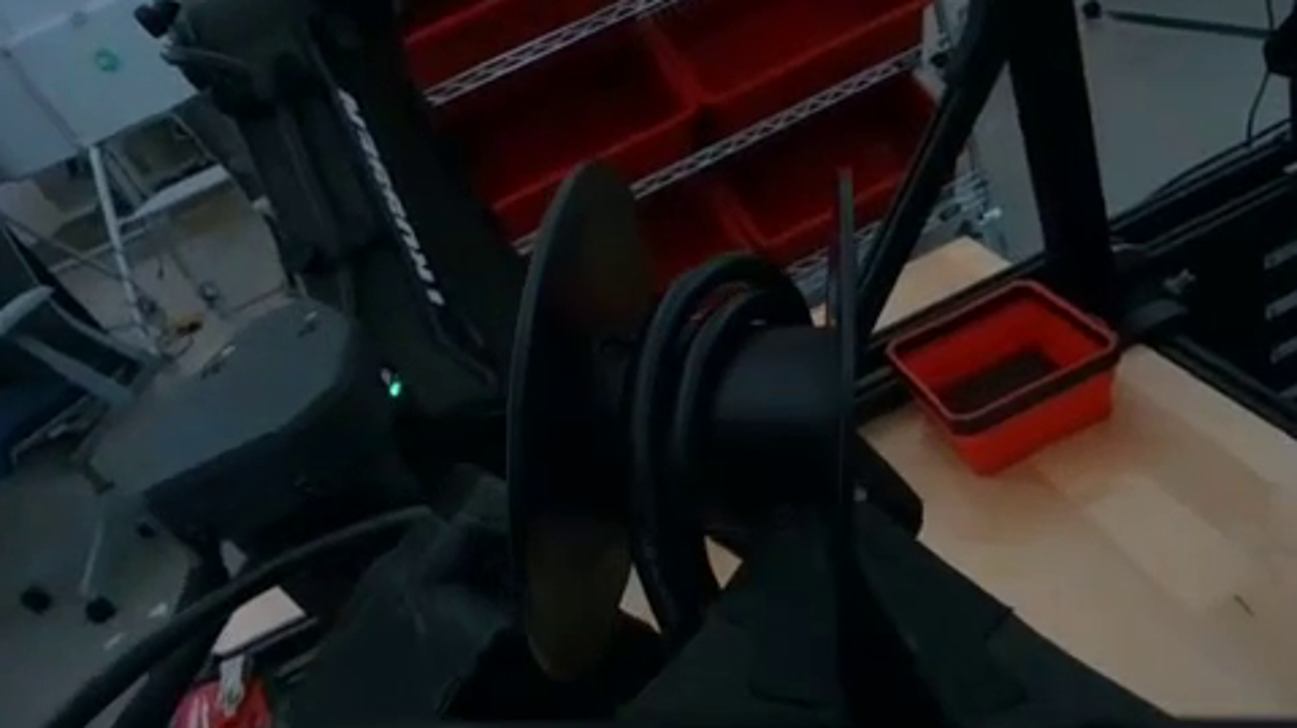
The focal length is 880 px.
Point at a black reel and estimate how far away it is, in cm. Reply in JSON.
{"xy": [678, 393], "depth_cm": 13.1}
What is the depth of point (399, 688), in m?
0.156
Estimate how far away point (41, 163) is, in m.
3.633
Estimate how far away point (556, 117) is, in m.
1.823
